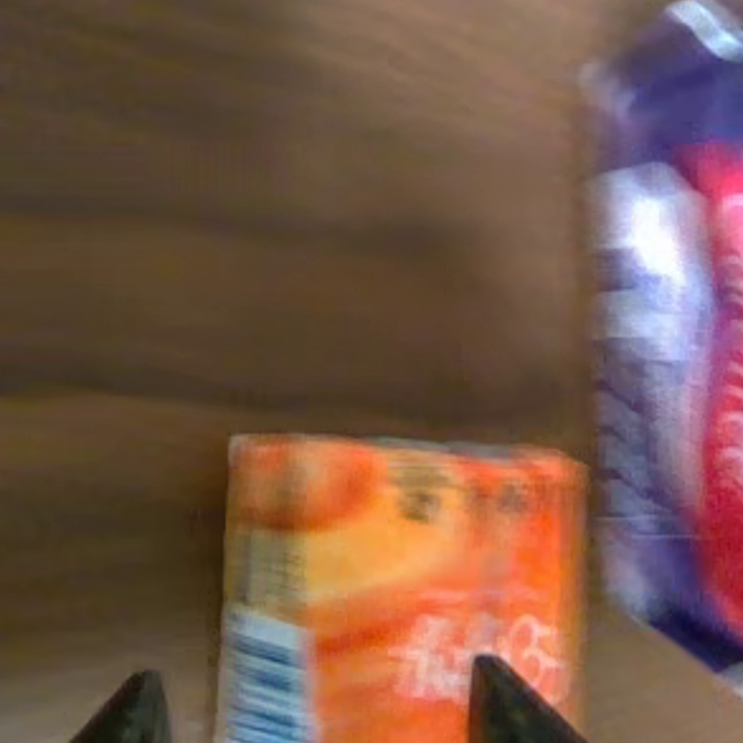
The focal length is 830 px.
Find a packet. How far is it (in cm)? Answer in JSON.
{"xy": [399, 538], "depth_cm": 10.9}
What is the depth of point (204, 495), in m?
0.14
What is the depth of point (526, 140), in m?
0.17
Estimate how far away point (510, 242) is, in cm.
17.1
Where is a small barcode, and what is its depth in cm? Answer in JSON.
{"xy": [270, 729], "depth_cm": 10.9}
